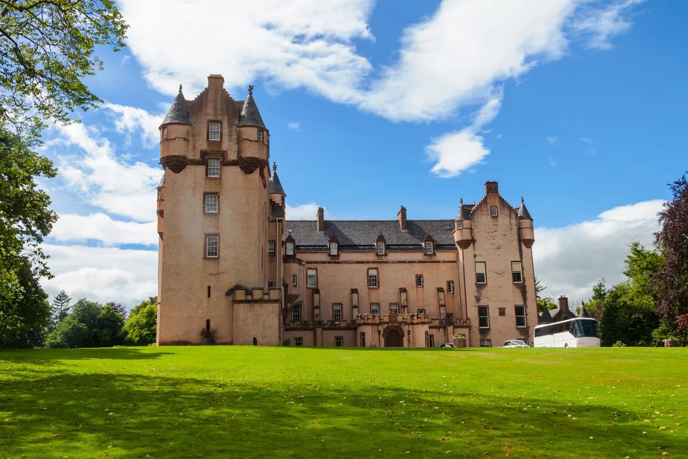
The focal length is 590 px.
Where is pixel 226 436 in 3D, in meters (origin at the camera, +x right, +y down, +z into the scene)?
(-2.58, 4.54, 12.85)

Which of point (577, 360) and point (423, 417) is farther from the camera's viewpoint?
point (577, 360)

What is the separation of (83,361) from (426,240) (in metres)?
48.9

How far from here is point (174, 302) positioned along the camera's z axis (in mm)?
47562

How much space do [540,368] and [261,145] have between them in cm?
3284

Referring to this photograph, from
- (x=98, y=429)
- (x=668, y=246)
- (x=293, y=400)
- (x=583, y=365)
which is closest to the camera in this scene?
(x=98, y=429)

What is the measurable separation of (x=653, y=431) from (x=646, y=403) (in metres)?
3.69

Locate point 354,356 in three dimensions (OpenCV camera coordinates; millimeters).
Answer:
(522, 6604, 30531)

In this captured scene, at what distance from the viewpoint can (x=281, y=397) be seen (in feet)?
55.9

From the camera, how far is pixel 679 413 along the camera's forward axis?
15.3 meters

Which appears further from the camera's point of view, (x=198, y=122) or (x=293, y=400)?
(x=198, y=122)

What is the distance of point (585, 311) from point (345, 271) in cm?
2652

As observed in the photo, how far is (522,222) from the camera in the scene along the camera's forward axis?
6631cm

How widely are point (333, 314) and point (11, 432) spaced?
55894mm

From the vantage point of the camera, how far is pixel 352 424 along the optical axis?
14047mm

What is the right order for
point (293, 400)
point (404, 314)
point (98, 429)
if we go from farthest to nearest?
point (404, 314)
point (293, 400)
point (98, 429)

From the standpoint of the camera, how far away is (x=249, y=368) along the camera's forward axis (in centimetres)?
2427

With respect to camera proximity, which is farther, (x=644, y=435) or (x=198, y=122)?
(x=198, y=122)

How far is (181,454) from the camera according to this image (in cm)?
1168

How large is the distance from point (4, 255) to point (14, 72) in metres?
7.96

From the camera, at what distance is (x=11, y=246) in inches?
982

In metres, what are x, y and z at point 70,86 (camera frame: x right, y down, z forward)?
(-10.10, -5.29, 21.70)

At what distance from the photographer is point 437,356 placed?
30688mm
